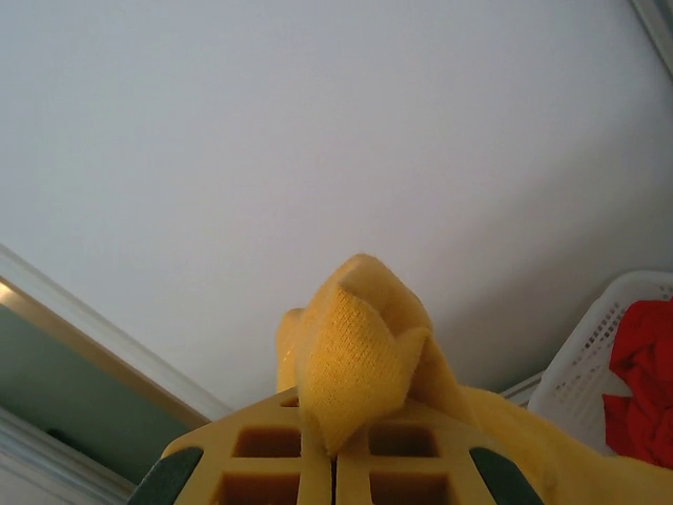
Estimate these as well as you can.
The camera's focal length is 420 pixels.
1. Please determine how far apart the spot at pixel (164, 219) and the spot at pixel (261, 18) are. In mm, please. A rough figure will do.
336 millimetres
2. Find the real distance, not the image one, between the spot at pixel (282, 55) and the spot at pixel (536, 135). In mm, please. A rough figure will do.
360 millimetres
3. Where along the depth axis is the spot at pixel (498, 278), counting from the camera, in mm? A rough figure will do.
677 millimetres
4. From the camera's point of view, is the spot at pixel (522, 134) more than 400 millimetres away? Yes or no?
yes
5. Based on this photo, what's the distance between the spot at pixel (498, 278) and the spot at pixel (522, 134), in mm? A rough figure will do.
234 millimetres
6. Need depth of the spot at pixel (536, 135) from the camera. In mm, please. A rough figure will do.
564 millimetres
